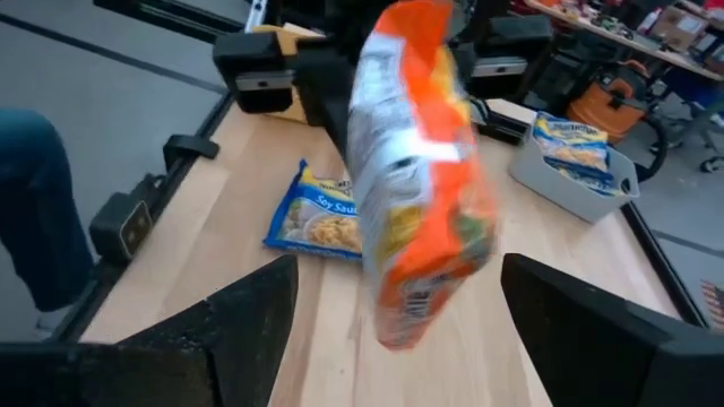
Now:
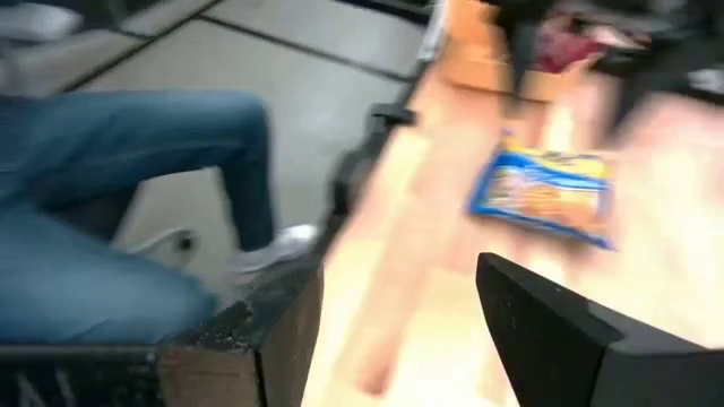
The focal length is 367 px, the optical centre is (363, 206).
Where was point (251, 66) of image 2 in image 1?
[55, 76]
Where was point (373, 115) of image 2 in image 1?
[168, 148]
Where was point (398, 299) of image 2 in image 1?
hidden
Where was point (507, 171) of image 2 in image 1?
[302, 202]
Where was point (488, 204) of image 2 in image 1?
[285, 236]
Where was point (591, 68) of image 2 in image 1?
hidden
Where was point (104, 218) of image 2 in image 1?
out of view
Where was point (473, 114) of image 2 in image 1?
[279, 145]
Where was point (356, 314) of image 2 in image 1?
hidden
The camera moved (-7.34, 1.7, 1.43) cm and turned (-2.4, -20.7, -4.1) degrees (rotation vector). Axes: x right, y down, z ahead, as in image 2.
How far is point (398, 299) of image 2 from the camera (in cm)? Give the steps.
Match in image 1: hidden, so can't triangulate
Depth by eye ≈ 33.0 cm
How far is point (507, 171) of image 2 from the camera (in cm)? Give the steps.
Match in image 1: (302, 202)
Lens distortion: small
With the camera's turn undone = (302, 202) rotated by (2.4, 20.7, 4.1) degrees = (437, 187)
Disparity in x = 437 − 507 = -70 px
Pixels from centre = 437 − 363 = 74 px
Depth = (focal length × move right − pixels from centre × move ahead) / disparity = (367 × (-7.34) − 74 × 1.43) / (-70) = (-2693.78 − 105.82) / (-70) = -2799.6 / (-70) = 40.0 cm
